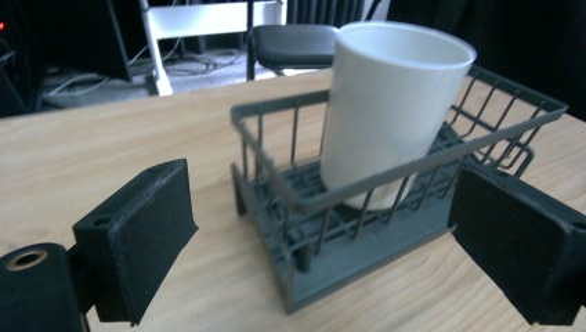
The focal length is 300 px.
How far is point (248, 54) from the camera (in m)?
1.03
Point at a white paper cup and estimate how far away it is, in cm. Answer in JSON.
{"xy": [401, 62], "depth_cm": 13.2}
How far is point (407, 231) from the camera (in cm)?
22.9
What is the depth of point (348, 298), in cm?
20.3
